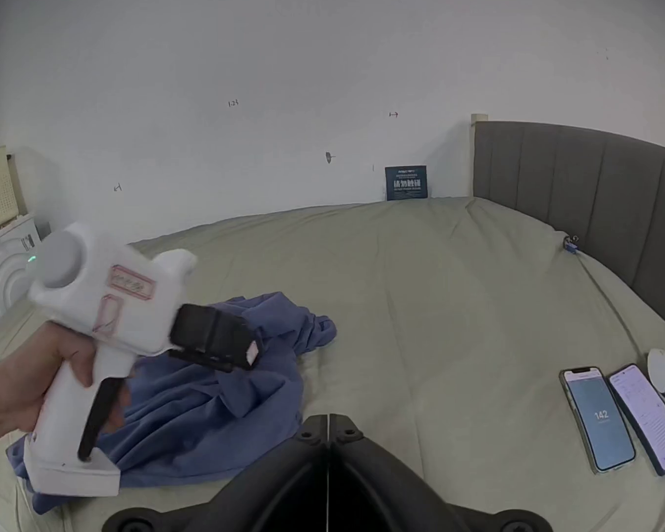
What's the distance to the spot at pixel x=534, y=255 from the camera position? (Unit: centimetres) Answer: 49.4 cm.
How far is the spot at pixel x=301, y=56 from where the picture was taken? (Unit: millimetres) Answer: 890 mm.
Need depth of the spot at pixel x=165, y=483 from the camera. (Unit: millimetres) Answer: 185 mm.
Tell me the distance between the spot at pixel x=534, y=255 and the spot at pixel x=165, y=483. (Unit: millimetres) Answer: 715 mm.
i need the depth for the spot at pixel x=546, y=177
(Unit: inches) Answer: 23.0 in.
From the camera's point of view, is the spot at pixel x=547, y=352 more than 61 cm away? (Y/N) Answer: N.
